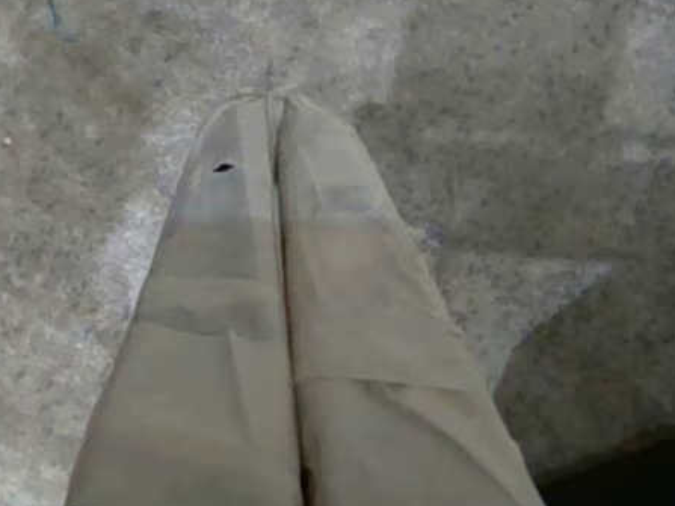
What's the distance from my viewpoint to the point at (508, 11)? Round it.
Approximately 48 centimetres
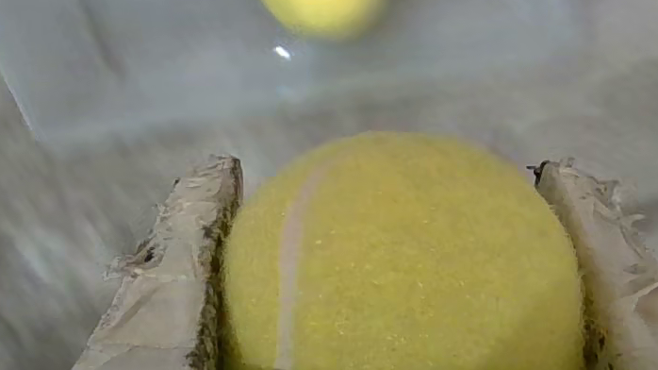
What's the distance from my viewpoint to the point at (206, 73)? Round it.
Approximately 38 centimetres
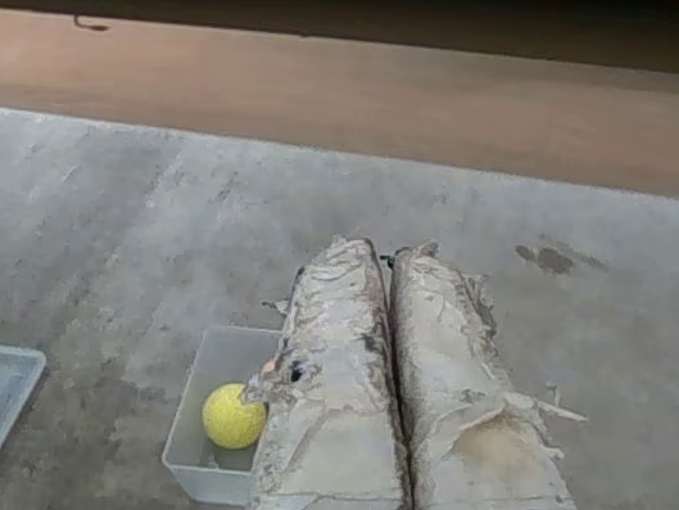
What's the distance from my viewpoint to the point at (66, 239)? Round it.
Approximately 110 centimetres
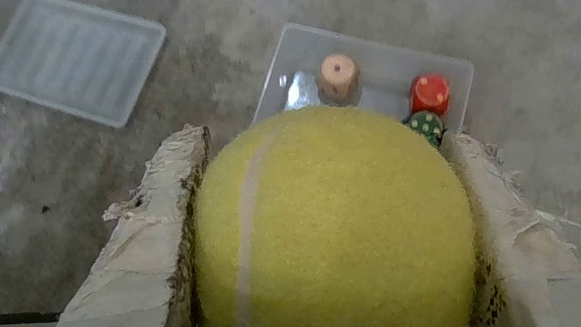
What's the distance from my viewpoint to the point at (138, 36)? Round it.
Approximately 77 centimetres
